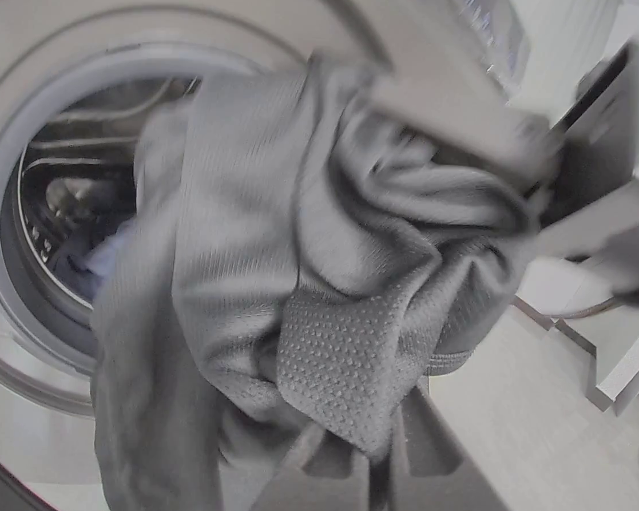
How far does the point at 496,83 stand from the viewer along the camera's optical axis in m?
0.266

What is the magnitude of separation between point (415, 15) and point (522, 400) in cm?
141.8

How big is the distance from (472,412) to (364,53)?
3.642 feet

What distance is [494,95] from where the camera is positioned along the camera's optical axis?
27.9 cm

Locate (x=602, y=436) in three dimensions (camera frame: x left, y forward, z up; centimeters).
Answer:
(-125.0, 90.6, -93.6)

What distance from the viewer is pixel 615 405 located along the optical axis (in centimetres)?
114.1

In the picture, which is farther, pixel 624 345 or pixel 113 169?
pixel 624 345

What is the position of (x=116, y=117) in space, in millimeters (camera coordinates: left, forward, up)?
(302, 364, 185)

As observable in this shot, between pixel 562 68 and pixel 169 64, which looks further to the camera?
pixel 562 68

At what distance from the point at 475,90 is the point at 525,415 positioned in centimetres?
125.7

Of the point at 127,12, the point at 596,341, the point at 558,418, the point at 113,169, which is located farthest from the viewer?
the point at 596,341

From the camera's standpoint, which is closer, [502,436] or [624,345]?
[502,436]

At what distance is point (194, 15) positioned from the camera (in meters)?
0.138

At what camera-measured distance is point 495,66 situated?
0.791 feet

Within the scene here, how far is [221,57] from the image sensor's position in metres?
0.157

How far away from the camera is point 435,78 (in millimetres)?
230

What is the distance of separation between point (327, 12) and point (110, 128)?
37.4 cm

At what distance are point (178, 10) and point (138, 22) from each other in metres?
0.024

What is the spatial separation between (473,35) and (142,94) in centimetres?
43.2

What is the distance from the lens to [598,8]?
3.181ft

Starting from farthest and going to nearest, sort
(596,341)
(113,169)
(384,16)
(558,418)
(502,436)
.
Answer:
(596,341) → (558,418) → (502,436) → (113,169) → (384,16)

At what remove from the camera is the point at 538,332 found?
70.62 inches

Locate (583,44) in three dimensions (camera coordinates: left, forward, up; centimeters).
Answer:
(-165.5, 110.3, 130.2)
